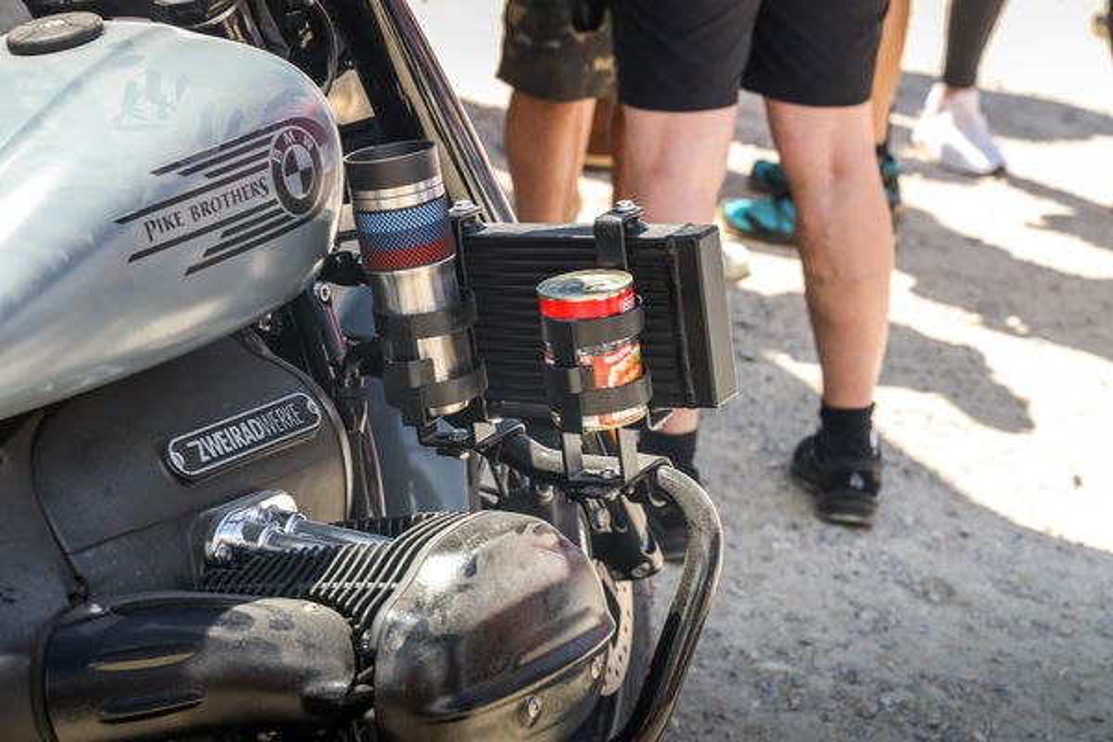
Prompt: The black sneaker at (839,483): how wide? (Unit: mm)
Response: 119 millimeters

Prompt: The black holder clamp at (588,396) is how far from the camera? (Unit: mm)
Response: Depth: 2130 millimeters.

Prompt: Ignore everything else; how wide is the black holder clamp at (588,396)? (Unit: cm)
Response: Best guess: 8.8 centimeters.

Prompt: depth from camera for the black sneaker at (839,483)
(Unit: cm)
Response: Looks like 351.0 centimeters.

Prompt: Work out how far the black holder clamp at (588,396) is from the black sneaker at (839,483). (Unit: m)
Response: Around 1.432 meters, point to point.

